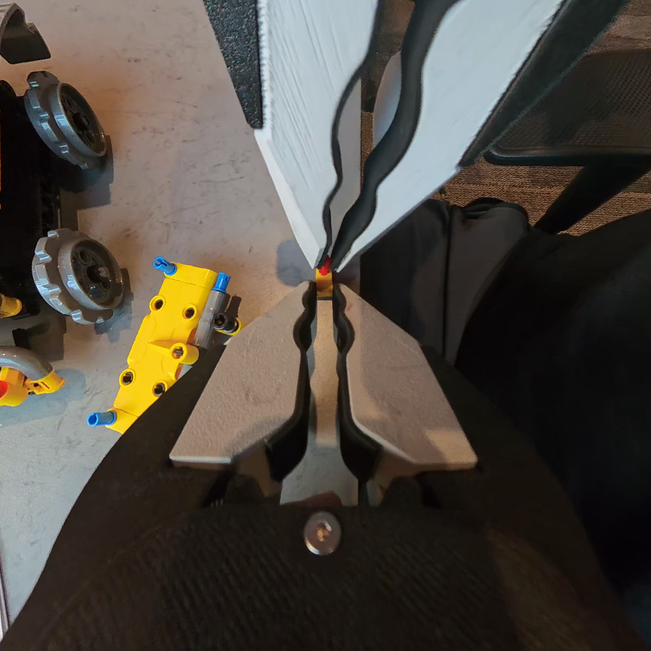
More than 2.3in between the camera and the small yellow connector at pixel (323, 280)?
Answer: Yes
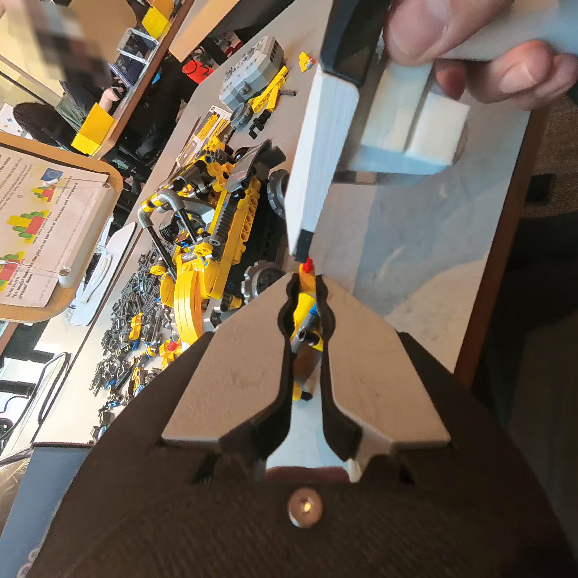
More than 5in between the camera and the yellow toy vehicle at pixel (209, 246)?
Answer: Yes
